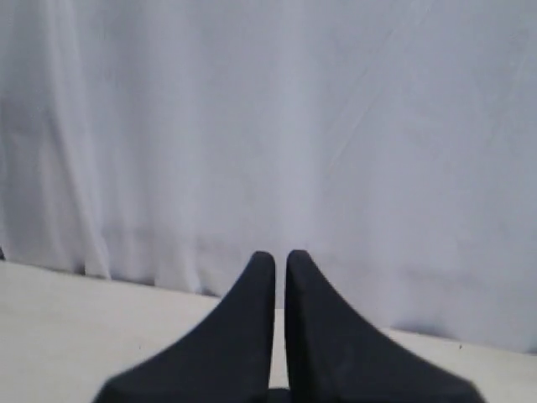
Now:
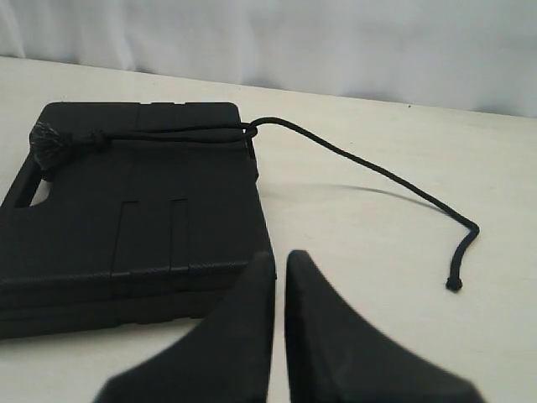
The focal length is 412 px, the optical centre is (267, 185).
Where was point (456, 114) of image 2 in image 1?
[509, 356]
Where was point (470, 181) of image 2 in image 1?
out of view
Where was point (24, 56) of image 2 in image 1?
[110, 278]
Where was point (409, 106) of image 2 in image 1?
[460, 346]
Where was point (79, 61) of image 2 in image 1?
[154, 281]
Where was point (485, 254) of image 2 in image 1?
out of view
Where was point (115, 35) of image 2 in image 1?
[186, 264]
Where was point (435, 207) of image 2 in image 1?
out of view
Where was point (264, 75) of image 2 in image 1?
hidden
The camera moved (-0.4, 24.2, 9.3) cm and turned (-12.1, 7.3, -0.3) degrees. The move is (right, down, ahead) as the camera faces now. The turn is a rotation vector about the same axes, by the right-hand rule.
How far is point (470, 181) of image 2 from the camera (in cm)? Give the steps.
Match in image 1: out of view, so can't triangulate
Estimated depth ≈ 51.0 cm
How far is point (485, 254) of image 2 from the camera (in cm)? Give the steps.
Match in image 1: out of view, so can't triangulate
Estimated depth ≈ 40.2 cm
